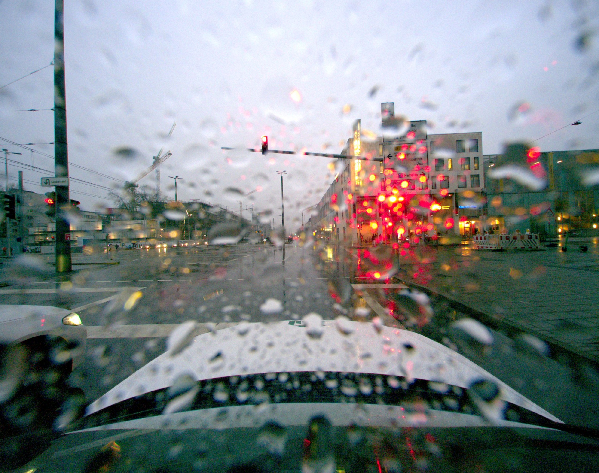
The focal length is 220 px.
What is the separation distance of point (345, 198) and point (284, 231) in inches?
640

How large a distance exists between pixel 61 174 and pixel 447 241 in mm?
29438

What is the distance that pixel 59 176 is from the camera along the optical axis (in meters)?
9.98

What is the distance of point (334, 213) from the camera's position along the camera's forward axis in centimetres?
5657

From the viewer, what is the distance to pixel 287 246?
52872 mm

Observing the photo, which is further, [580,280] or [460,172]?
[460,172]

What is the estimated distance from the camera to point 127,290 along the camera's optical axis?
6.45 m

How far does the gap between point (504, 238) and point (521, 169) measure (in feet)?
157

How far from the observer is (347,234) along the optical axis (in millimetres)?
50844

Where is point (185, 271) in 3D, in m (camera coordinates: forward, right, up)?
(9.77, -5.15, -1.56)

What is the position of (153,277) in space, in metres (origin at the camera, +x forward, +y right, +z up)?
(8.30, -5.56, -1.56)

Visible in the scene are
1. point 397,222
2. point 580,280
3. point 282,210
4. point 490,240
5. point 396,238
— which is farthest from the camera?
point 396,238

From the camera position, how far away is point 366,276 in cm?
814

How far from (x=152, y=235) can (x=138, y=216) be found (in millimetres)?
16079

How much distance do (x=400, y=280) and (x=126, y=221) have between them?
81.5m

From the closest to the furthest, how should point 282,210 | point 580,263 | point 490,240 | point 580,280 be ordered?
point 580,280, point 580,263, point 490,240, point 282,210

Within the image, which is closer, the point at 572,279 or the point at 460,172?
the point at 572,279

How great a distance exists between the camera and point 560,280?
6014 mm

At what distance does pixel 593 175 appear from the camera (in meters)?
46.7

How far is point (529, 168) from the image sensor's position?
155 ft

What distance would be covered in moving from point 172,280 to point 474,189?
53.9 m

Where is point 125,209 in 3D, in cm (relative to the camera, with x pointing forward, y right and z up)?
(7325, -5825, 837)

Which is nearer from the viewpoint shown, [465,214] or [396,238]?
[465,214]
